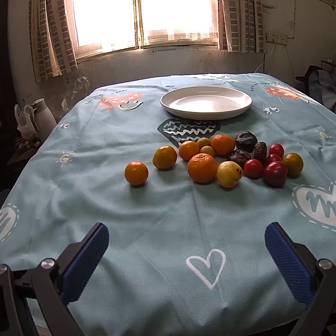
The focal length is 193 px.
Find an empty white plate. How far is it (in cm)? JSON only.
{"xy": [206, 101], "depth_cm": 55.2}
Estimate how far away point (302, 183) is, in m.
0.277
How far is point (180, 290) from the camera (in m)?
0.156
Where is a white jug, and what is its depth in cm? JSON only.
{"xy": [41, 114], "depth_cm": 84.1}
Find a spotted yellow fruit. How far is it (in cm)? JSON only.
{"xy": [229, 174], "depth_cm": 26.9}
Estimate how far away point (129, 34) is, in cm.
101.7
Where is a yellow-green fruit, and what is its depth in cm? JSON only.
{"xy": [292, 164], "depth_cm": 28.0}
